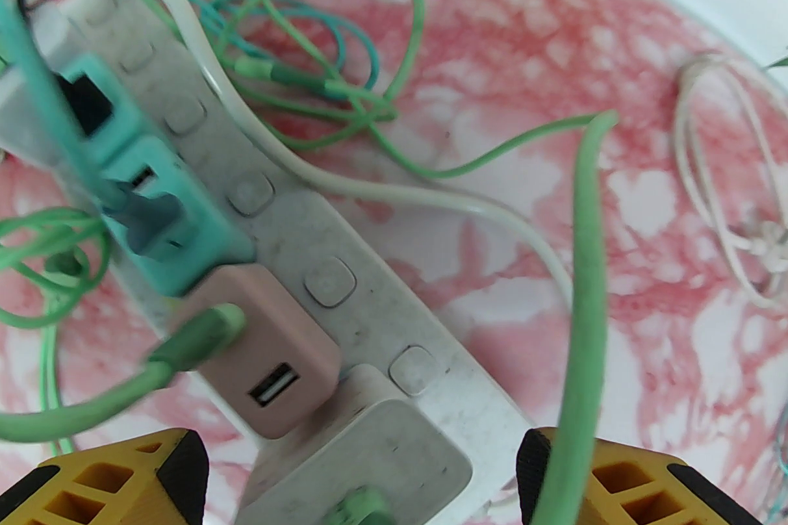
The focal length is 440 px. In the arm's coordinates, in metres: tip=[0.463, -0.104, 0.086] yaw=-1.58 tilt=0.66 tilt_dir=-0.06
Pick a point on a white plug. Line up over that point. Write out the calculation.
White plug: at (379, 443)
Where the gripper would land: (336, 441)
Gap right in the picture ≈ 0.009 m
Gap up in the picture ≈ 0.002 m
Picture right, in the arm's axes = (cos(yaw), sin(yaw)) = (cos(-1.58), sin(-1.58)) = (-0.009, -1.000)
Picture up, in the arm's axes = (-sin(yaw), cos(yaw)) = (1.000, -0.009)
Move = gap right * picture right + gap up * picture up = 0.009 * (-0.009, -1.000) + 0.002 * (1.000, -0.009) = (0.002, -0.009) m
Target = tip + move = (0.463, -0.104) + (0.002, -0.009) = (0.465, -0.113) m
Length of the move = sqrt(0.002^2 + (-0.009)^2) = 0.009 m
Lined up before the move (within 0.02 m)? 0.009 < 0.02, so yes
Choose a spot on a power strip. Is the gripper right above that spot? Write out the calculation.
Power strip: at (385, 308)
Where the gripper would land: (336, 441)
Gap right in the picture ≈ 0.019 m
Gap up in the picture ≈ 0.033 m
Picture right, in the arm's axes = (cos(yaw), sin(yaw)) = (cos(-1.58), sin(-1.58)) = (-0.009, -1.000)
Picture up, in the arm's axes = (-sin(yaw), cos(yaw)) = (1.000, -0.009)
Move = gap right * picture right + gap up * picture up = 0.019 * (-0.009, -1.000) + 0.033 * (1.000, -0.009) = (0.033, -0.019) m
Target = tip + move = (0.463, -0.104) + (0.033, -0.019) = (0.496, -0.123) m
Length of the move = sqrt(0.033^2 + (-0.019)^2) = 0.038 m
Lined up (within 0.02 m)? 0.038 >= 0.02, so no
